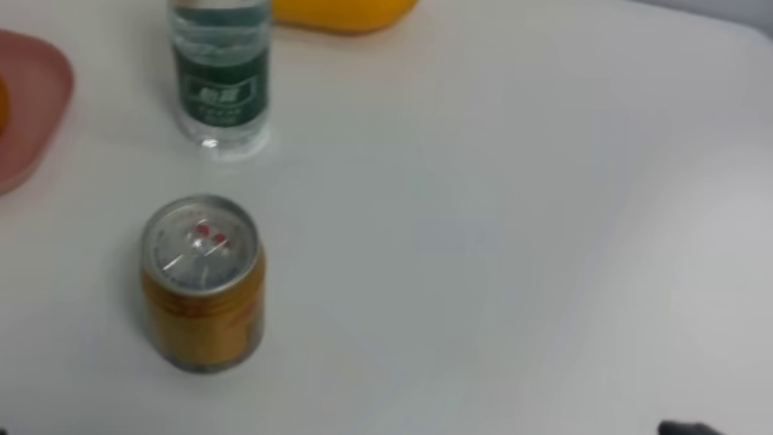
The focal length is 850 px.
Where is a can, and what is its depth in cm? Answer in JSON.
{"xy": [202, 249], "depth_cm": 42.6}
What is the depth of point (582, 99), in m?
0.62
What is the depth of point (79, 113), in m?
0.57
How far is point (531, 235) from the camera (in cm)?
54.9
